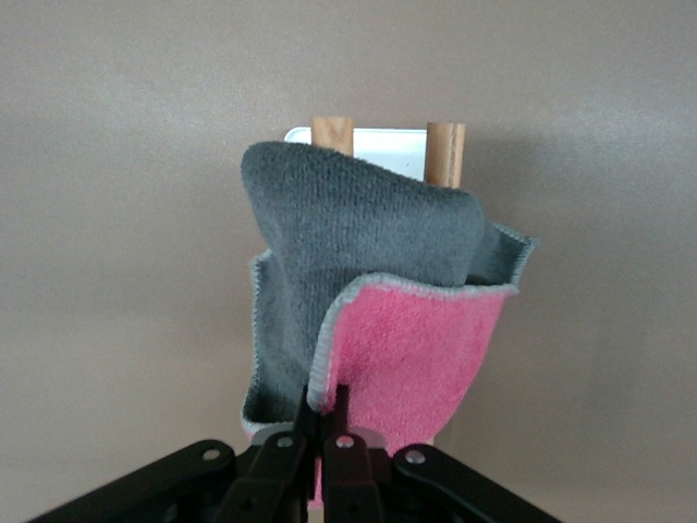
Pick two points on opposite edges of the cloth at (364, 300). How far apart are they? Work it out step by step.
Physical size ≈ 10.6 cm
Edge pixels: (254, 287), (498, 316)
Apparent size = sqrt((498 - 254)^2 + (316 - 287)^2) = 246 px
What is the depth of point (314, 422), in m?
0.133
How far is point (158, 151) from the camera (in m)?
0.265
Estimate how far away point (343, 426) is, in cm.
13.1
